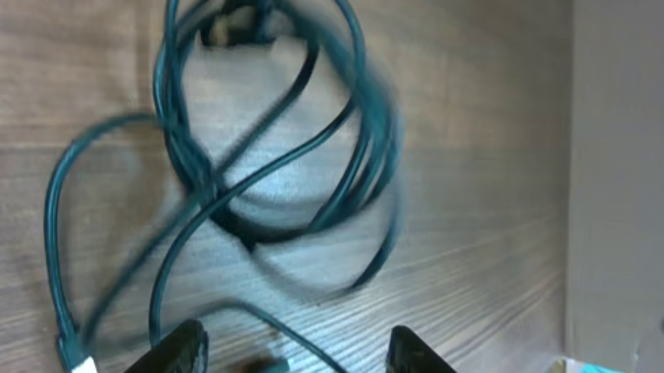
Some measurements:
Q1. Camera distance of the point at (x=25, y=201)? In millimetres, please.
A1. 198 millimetres

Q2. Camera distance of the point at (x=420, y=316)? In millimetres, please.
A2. 469 millimetres

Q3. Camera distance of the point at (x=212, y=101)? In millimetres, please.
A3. 272 millimetres

